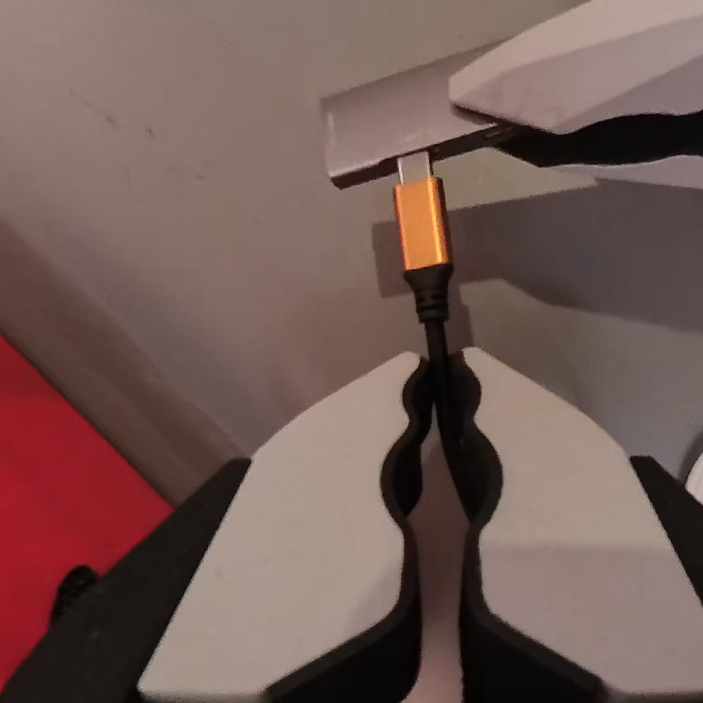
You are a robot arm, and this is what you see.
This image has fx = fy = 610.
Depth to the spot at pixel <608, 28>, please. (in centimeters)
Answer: I'd estimate 10.7 centimeters.
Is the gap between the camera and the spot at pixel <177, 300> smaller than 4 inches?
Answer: Nope
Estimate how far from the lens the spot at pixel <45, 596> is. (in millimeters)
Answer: 140 millimeters, roughly.
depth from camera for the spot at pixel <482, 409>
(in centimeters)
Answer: Looks like 10.3 centimeters.
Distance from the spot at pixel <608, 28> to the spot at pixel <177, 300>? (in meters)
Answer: roughly 0.158 meters
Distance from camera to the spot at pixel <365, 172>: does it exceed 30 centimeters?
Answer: Nope
